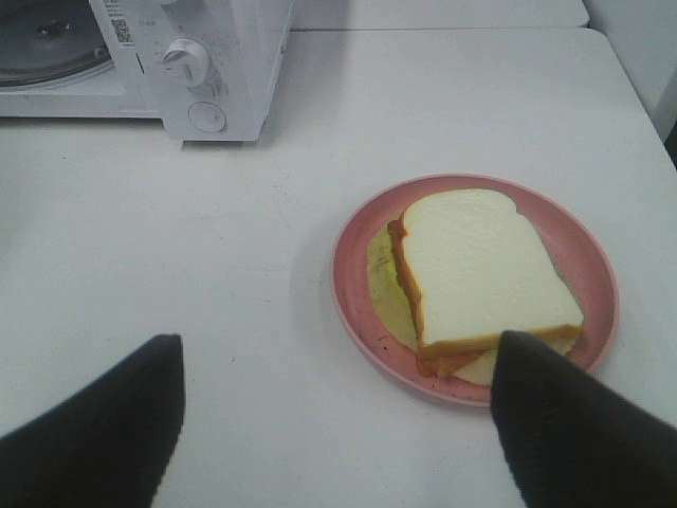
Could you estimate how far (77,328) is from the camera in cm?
41.7

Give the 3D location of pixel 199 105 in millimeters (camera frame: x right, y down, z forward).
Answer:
(-130, -121, 500)

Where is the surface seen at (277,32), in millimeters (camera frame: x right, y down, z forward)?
(-67, -224, 593)

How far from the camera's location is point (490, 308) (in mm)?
356

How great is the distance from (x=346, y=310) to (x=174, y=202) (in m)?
0.211

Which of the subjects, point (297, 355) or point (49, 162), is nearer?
point (297, 355)

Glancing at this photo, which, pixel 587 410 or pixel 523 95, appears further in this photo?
pixel 523 95

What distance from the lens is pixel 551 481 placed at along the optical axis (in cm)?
9.5

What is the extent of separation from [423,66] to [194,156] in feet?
0.965

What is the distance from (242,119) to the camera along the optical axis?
0.510 metres

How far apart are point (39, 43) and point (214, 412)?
49.4 cm

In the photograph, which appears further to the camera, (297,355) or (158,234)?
(158,234)

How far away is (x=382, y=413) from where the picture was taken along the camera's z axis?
362 millimetres

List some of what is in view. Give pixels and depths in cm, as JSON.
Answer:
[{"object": "small white-bread sandwich", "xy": [475, 275], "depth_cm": 37.1}, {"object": "round pink plate", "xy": [354, 279], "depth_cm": 42.1}]

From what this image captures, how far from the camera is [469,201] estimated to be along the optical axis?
41.7 cm

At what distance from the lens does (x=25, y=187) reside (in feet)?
1.723

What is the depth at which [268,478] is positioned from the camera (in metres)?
0.338

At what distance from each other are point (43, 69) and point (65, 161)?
11.1cm
